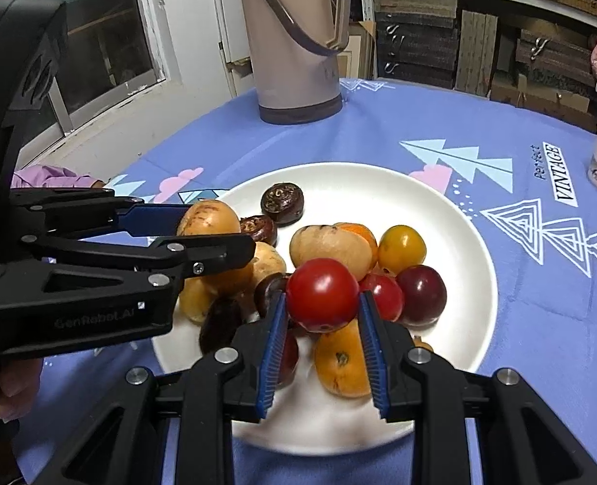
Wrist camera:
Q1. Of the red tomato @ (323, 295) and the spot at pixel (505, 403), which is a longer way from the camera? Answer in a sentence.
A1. Between the spot at pixel (505, 403) and the red tomato @ (323, 295), the one that lies farther from the camera is the red tomato @ (323, 295).

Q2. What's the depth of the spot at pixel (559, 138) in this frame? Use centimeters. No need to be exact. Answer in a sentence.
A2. The spot at pixel (559, 138) lies at roughly 35 centimeters from the camera.

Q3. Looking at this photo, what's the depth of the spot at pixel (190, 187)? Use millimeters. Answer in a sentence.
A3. The distance from the camera to the spot at pixel (190, 187) is 377 millimeters.

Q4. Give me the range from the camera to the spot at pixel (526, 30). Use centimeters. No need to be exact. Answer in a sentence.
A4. Along the camera's viewing axis, the spot at pixel (526, 30) is 69 centimeters out.

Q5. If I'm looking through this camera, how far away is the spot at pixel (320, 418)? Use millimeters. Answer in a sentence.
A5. The spot at pixel (320, 418) sits 155 millimeters from the camera.

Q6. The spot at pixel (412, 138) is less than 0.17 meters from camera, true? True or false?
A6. False

